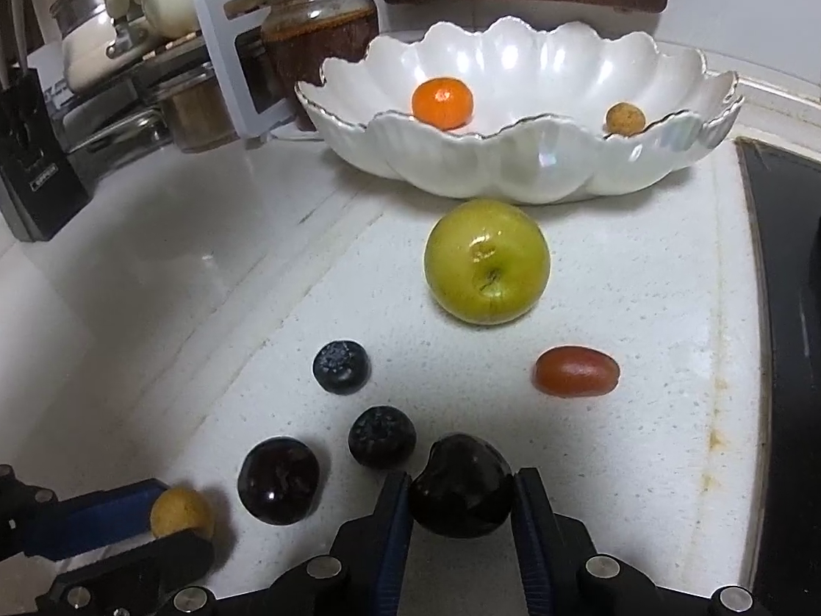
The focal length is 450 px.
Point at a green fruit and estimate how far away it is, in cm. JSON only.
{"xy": [485, 259], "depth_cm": 15.6}
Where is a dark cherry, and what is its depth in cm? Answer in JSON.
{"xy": [281, 469], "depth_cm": 12.8}
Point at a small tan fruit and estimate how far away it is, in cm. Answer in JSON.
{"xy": [179, 509], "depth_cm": 11.6}
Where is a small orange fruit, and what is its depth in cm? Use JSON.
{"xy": [440, 104], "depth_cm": 27.8}
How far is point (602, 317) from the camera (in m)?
0.181
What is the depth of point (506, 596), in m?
0.118
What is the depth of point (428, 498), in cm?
11.3
